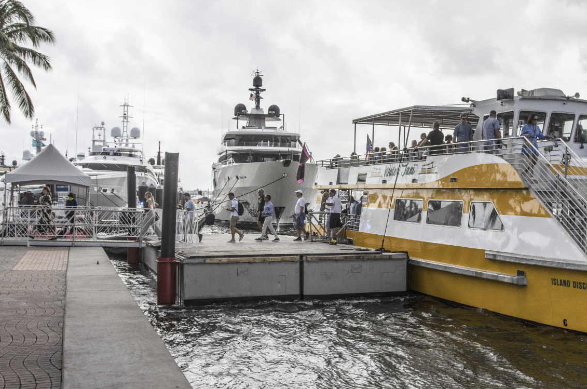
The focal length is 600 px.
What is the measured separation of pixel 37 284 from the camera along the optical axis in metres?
13.3

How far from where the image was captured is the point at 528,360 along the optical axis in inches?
391

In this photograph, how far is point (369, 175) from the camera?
1965 cm

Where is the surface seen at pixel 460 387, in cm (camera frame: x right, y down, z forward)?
(247, 286, 867)

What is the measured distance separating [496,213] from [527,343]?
334 centimetres

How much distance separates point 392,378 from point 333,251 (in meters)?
7.50

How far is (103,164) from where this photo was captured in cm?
4548

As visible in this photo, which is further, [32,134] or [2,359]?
[32,134]

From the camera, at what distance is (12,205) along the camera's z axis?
2570 cm

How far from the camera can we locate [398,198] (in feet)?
57.5

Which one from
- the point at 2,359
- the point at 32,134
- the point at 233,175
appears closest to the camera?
the point at 2,359

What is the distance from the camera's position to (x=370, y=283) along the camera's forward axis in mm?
15769

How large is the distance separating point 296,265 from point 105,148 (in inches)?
1468

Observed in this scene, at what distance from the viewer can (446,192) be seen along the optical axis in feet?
49.9

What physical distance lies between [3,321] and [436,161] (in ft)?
35.1

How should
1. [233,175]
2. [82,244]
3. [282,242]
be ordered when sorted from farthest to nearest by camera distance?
[233,175]
[82,244]
[282,242]

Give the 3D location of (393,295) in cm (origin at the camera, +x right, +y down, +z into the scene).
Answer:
(271, 273, 1599)

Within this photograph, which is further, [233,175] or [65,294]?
[233,175]

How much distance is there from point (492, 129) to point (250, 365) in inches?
344

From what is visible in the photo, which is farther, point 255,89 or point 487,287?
point 255,89

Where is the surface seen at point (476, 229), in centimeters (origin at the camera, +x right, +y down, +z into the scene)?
(437, 83, 1398)

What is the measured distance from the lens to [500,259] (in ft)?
42.6

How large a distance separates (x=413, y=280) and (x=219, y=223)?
37.7 meters
